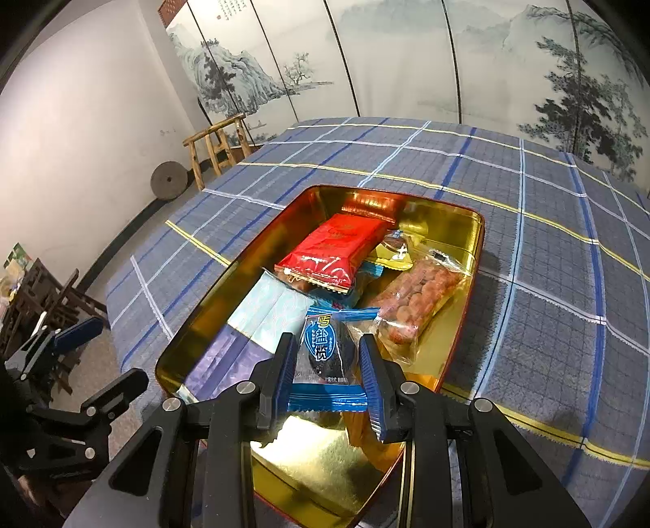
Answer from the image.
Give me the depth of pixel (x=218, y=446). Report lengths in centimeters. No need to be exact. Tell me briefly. Roughly 5 centimetres from the viewpoint.
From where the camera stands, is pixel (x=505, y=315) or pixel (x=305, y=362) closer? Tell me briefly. Pixel (x=305, y=362).
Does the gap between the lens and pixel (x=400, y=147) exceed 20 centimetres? Yes.
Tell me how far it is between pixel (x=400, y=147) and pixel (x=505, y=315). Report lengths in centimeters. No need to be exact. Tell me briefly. Roughly 33 centimetres in a straight line.
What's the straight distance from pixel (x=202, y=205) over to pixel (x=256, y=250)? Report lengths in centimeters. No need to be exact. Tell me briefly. Roughly 31 centimetres.
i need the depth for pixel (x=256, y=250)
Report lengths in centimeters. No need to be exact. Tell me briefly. 22 centimetres, roughly.
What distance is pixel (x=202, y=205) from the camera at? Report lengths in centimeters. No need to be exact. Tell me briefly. 44 centimetres, roughly.
